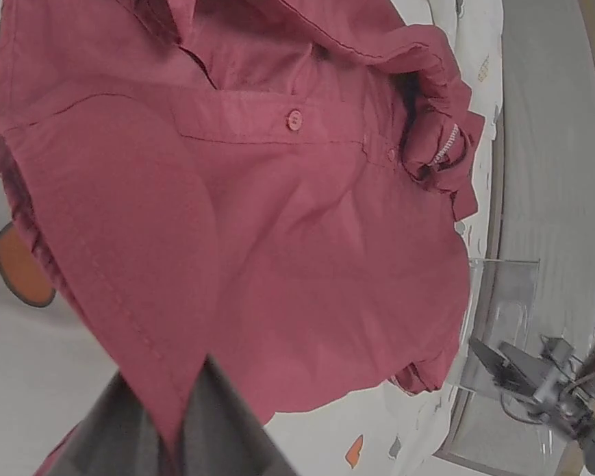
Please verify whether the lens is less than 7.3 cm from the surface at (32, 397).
no

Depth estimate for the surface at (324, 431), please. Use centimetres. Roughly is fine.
roughly 35 cm

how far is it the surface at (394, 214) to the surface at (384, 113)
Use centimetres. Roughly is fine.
roughly 10 cm

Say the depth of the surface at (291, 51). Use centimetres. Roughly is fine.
roughly 20 cm

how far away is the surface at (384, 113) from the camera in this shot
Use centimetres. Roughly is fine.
roughly 35 cm

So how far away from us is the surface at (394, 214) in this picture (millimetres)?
roughly 366 mm

